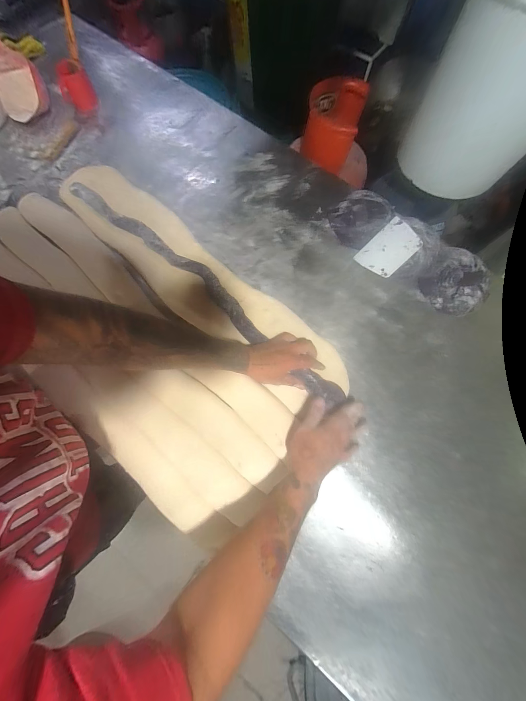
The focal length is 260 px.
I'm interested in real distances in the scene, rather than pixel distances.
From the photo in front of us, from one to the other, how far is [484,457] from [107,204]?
1.019 m

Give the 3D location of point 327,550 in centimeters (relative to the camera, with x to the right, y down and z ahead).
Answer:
(12.0, 37.1, 49.1)

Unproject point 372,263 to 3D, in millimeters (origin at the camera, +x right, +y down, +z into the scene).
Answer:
(258, -207, 609)

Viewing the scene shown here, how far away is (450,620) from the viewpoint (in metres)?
0.469

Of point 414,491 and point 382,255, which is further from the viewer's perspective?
point 382,255

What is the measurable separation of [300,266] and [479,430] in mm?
515

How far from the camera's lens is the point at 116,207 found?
634 millimetres

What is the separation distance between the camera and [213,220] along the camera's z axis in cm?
65.1

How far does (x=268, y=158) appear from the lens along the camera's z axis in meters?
0.685

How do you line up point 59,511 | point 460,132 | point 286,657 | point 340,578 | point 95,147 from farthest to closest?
1. point 286,657
2. point 95,147
3. point 460,132
4. point 340,578
5. point 59,511

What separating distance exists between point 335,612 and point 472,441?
1.355 feet

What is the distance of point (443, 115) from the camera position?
55.4 cm

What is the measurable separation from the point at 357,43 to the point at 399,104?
0.512m

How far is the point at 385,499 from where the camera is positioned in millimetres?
508

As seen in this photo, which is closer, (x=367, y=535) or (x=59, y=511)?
(x=59, y=511)

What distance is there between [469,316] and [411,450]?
32.7 cm

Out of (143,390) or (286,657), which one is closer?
(143,390)

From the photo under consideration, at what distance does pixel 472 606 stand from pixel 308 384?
1.549ft

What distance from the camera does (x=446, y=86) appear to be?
1.714ft

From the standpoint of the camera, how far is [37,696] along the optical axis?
0.168 metres

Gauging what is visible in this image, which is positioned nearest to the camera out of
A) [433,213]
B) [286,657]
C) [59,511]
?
[59,511]

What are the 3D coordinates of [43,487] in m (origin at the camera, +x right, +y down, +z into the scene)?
(-0.221, 0.137, 0.255)

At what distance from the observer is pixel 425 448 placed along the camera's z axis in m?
0.533
